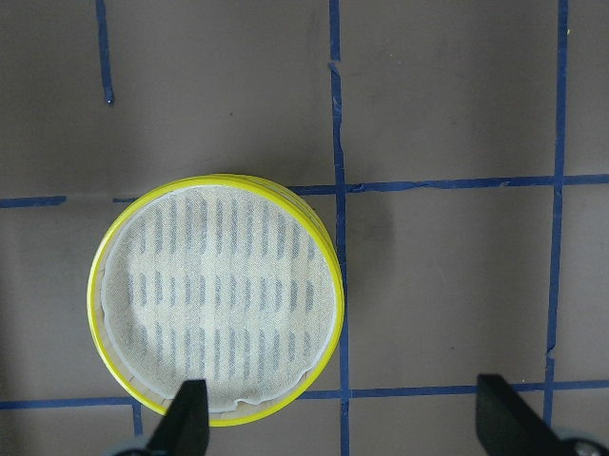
Depth comparison of the point at (309, 277) and the point at (528, 360): the farther is the point at (528, 360).
The point at (437, 47) is at a depth of 45.3 cm.
The point at (438, 442) appears at a camera distance of 51.5 cm.
The depth at the point at (252, 103) is 46.3 cm.
